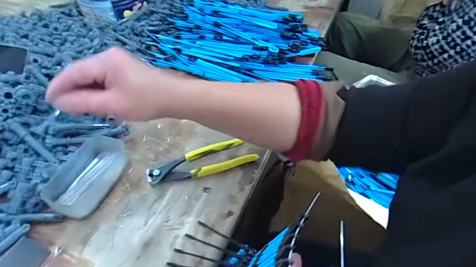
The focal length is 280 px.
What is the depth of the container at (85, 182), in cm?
41.0
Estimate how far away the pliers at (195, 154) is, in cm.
42.6
